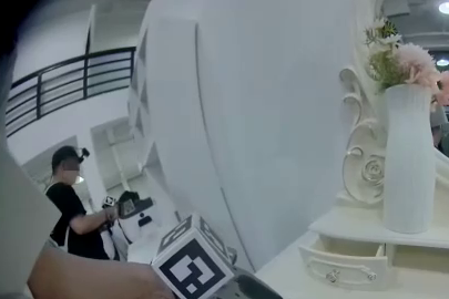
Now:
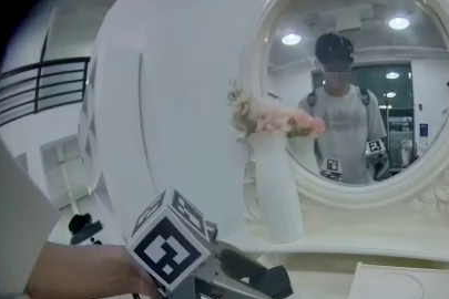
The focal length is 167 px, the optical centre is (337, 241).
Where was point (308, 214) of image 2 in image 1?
[433, 200]
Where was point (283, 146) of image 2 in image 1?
[428, 111]
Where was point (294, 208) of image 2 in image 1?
[431, 191]
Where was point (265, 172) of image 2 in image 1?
[405, 138]
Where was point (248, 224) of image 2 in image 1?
[341, 205]
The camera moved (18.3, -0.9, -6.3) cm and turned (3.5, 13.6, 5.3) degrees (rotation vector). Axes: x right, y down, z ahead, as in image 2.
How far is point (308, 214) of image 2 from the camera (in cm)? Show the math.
Match in image 1: (433, 200)
Lens distortion: too large to triangulate
Estimated depth ~ 41.7 cm
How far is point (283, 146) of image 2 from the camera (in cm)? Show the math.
Match in image 1: (428, 111)
Lens distortion: too large to triangulate
Estimated depth ~ 30.7 cm
